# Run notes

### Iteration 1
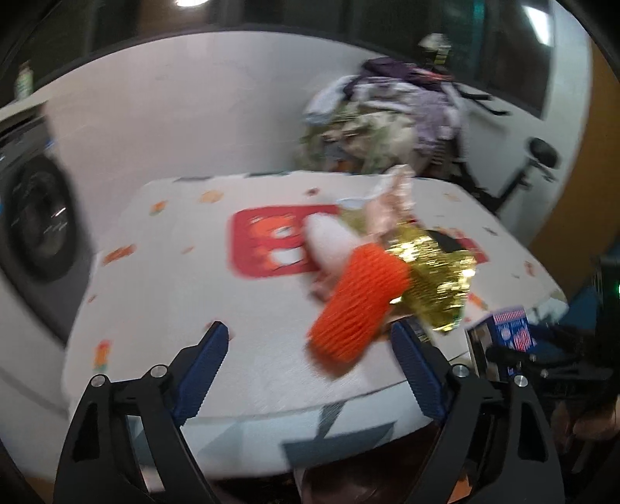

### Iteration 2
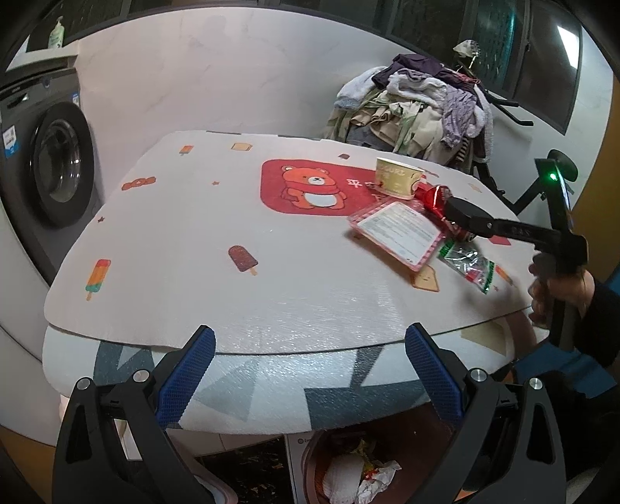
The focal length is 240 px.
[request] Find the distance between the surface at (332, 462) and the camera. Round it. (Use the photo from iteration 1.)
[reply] Relative to the camera, the surface at (332, 462) sits at a depth of 17 cm.
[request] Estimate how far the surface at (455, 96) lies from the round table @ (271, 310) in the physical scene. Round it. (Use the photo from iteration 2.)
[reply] Between the round table @ (271, 310) and the surface at (455, 96), the distance is 107 cm.
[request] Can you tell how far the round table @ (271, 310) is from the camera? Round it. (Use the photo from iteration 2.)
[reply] The z-distance from the camera to the round table @ (271, 310) is 20 cm.
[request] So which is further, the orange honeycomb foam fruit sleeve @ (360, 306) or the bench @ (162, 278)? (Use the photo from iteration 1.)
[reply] Of the orange honeycomb foam fruit sleeve @ (360, 306) and the bench @ (162, 278), the one farther from the camera is the bench.
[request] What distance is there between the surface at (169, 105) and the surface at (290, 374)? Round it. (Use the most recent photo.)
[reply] As the crow flies, the surface at (169, 105) to the surface at (290, 374) is 115 cm.
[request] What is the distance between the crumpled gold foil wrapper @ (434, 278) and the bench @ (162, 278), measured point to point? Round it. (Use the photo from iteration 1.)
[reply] In the real scene, the crumpled gold foil wrapper @ (434, 278) and the bench @ (162, 278) are separated by 37 cm, point to point.
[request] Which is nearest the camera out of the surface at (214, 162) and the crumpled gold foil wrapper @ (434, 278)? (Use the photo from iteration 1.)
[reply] Comparing the surface at (214, 162) and the crumpled gold foil wrapper @ (434, 278), the smaller distance from the camera belongs to the crumpled gold foil wrapper @ (434, 278).
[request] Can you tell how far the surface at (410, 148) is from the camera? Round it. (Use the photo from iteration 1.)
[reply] The surface at (410, 148) lies at roughly 78 cm from the camera.
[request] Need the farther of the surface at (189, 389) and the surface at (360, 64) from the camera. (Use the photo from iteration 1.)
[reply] Of the surface at (189, 389) and the surface at (360, 64), the camera is farther from the surface at (360, 64).
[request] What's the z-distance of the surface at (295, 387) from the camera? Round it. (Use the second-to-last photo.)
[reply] The distance from the camera to the surface at (295, 387) comes out to 22 cm.
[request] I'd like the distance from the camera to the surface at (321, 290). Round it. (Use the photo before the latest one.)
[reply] The surface at (321, 290) sits 30 cm from the camera.
